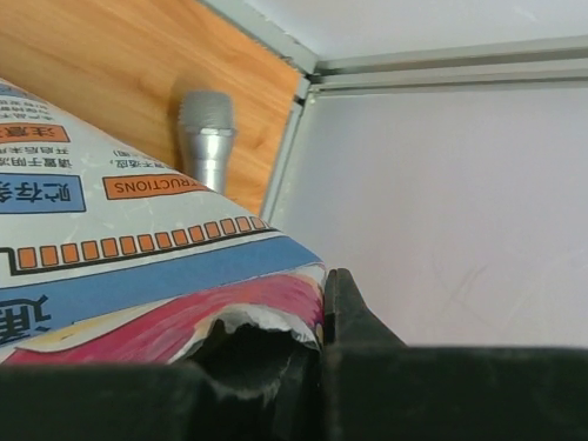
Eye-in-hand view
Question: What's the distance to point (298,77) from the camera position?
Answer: 52.6 cm.

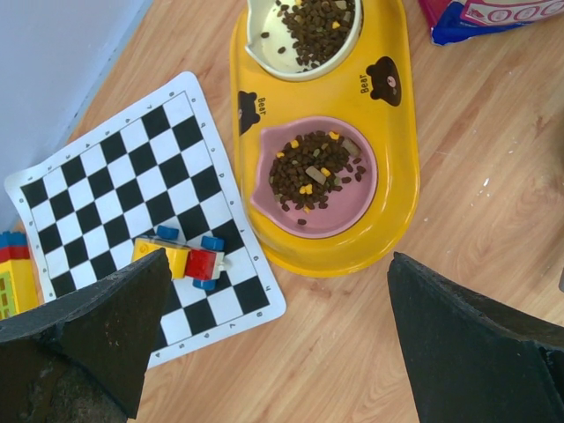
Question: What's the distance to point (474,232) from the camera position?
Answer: 38.9 cm.

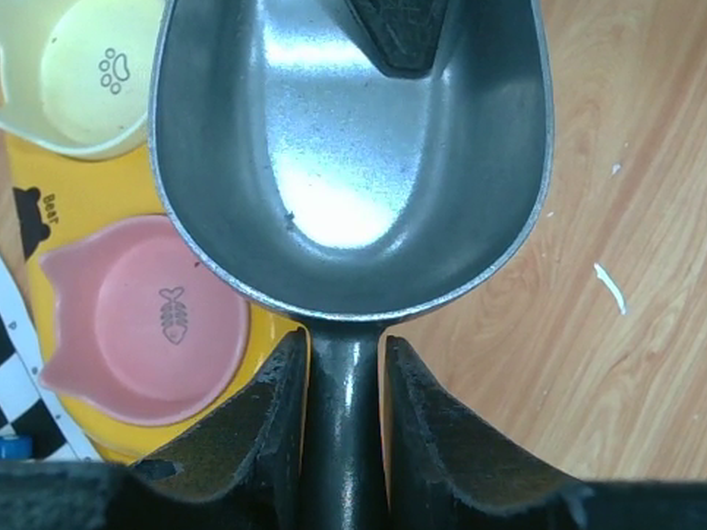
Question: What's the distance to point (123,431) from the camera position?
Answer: 38.1 cm.

